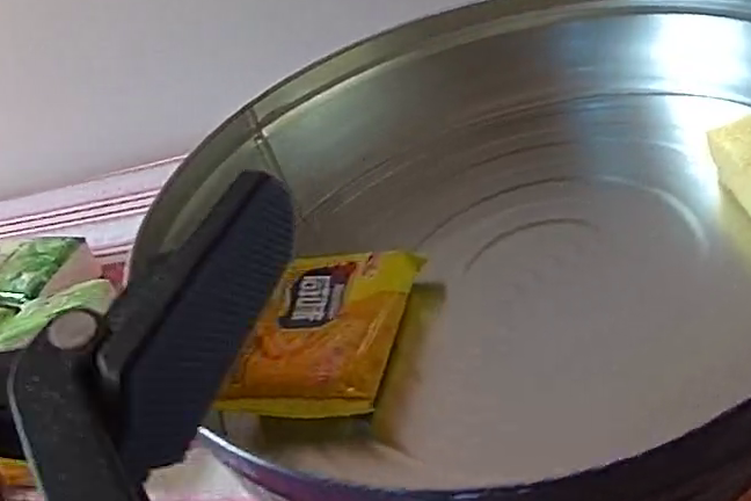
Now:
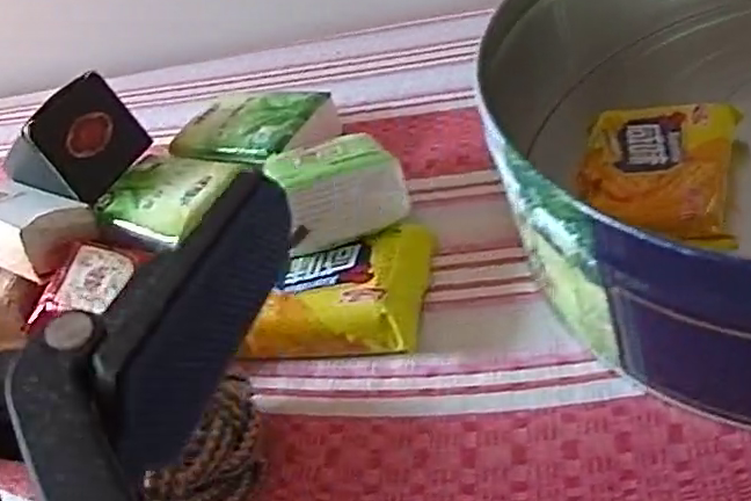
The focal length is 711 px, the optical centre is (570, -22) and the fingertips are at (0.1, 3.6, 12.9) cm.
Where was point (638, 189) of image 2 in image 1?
[289, 347]
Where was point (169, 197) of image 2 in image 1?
out of view
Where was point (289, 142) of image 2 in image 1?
[43, 288]
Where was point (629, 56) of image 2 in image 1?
[339, 200]
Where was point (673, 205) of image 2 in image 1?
[313, 366]
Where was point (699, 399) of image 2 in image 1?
out of view
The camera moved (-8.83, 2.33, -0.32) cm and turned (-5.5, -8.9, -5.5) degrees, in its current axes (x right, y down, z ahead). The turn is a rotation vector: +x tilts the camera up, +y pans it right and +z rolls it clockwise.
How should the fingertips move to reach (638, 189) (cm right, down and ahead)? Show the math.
In image 1: (289, 347)
Lens distortion: too large to triangulate
Depth by eye ≈ 21.6 cm
Right of the camera ≈ 2.1 cm
Down from the camera ≈ 6.6 cm
From the fingertips = (right, down, depth) - fingertips = (2.1, 6.6, 21.6) - (0.1, 3.6, 12.9) = (2.0, 3.0, 8.7) cm
Between the fingers? no
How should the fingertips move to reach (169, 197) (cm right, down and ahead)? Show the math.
In image 1: out of view, so can't triangulate
Depth by eye ≈ 24.0 cm
Right of the camera ≈ -15.9 cm
Down from the camera ≈ 8.7 cm
From the fingertips = (right, down, depth) - fingertips = (-15.9, 8.7, 24.0) - (0.1, 3.6, 12.9) = (-16.0, 5.1, 11.1) cm
Between the fingers? no
